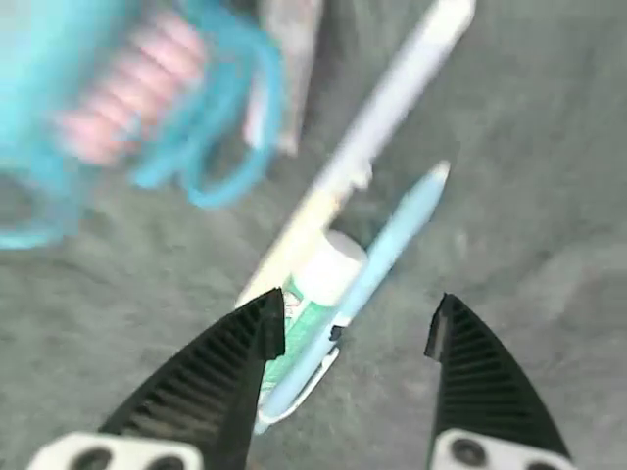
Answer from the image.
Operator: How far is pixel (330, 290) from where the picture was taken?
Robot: About 15.9 cm.
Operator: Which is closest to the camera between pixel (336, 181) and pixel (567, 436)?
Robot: Pixel (336, 181).
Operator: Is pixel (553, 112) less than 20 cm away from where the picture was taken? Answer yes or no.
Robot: Yes.
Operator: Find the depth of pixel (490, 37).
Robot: About 14.5 cm.
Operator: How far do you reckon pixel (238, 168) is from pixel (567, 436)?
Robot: About 19.4 cm.
